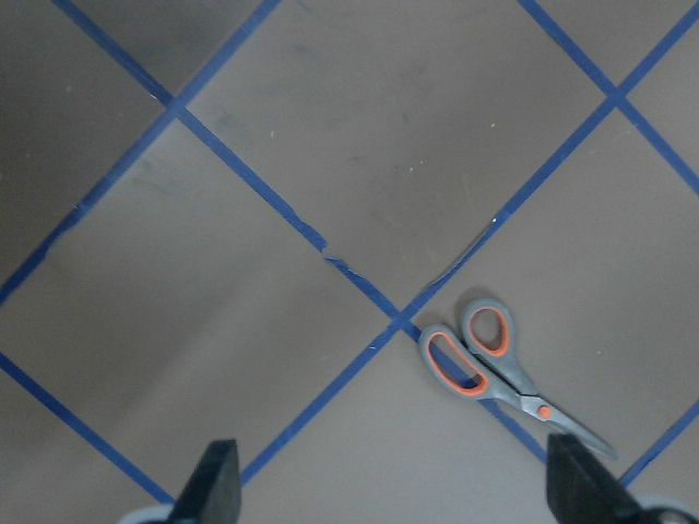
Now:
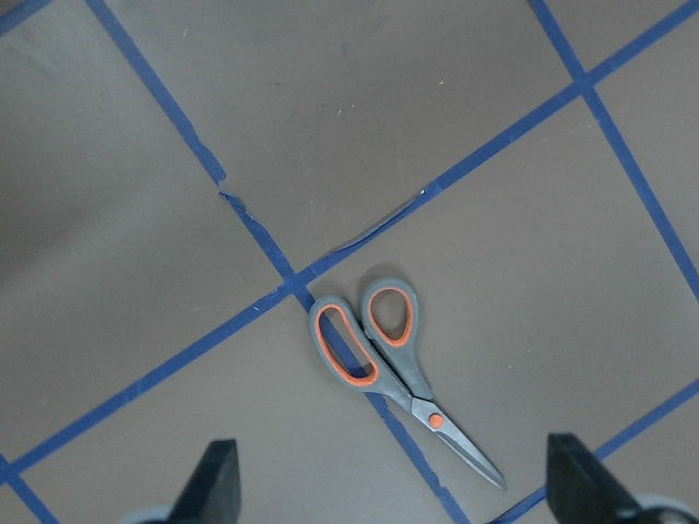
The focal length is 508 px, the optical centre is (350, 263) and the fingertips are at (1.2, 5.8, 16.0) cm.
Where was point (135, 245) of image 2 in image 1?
[264, 316]
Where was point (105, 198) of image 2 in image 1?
[233, 284]
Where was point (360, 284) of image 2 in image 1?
[457, 309]
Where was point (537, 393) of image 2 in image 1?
[628, 371]
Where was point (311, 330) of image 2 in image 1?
[424, 356]
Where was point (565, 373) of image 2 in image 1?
[649, 349]
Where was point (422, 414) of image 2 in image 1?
[531, 408]
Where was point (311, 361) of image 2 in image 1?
[428, 383]
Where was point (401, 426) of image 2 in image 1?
[515, 422]
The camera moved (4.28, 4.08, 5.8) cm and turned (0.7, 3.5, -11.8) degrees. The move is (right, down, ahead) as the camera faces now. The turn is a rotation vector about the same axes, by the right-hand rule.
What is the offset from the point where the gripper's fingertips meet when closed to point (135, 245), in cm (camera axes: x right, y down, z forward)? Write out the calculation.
In image 1: (264, 316)
Lens distortion: small
With the camera's turn undone = (264, 316) rotated by (-0.7, -3.5, 11.8) degrees = (222, 301)
Shift in x = 222 − 135 = 87 px
Pixels from centre = 222 − 350 = -128 px
Depth = (focal length × move right − pixels from centre × move ahead) ÷ shift = (508 × 4.28 − (-128) × 5.8) ÷ 87 = (2174.24 − (-742.4)) ÷ 87 = 2916.64 ÷ 87 = 33.5 cm
Right of the camera = (x − centre x) × depth ÷ focal length = (135 − 350) × 33.5 ÷ 508 = -14.2 cm
Down from the camera = (y − centre y) × depth ÷ focal length = (245 − 263) × 33.5 ÷ 508 = -1.2 cm
From the fingertips = (right, down, depth) − fingertips = (-14.2, -1.2, 33.5) − (1.2, 5.8, 16.0) = (-15.4, -7.0, 17.5) cm
Would the fingertips close on that exact spot? no
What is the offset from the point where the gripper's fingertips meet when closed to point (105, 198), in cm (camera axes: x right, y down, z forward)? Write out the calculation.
In image 1: (233, 284)
Lens distortion: small
With the camera's turn undone = (233, 284) rotated by (-0.7, -3.5, 11.8) degrees = (197, 263)
Shift in x = 197 − 105 = 92 px
Pixels from centre = 197 − 350 = -153 px
Depth = (focal length × move right − pixels from centre × move ahead) ÷ shift = (508 × 4.28 − (-153) × 5.8) ÷ 92 = (2174.24 − (-887.4)) ÷ 92 = 3061.64 ÷ 92 = 33.3 cm
Right of the camera = (x − centre x) × depth ÷ focal length = (105 − 350) × 33.3 ÷ 508 = -16.1 cm
Down from the camera = (y − centre y) × depth ÷ focal length = (198 − 263) × 33.3 ÷ 508 = -4.3 cm
From the fingertips = (right, down, depth) − fingertips = (-16.1, -4.3, 33.3) − (1.2, 5.8, 16.0) = (-17.3, -10.1, 17.3) cm
Would the fingertips close on that exact spot? no
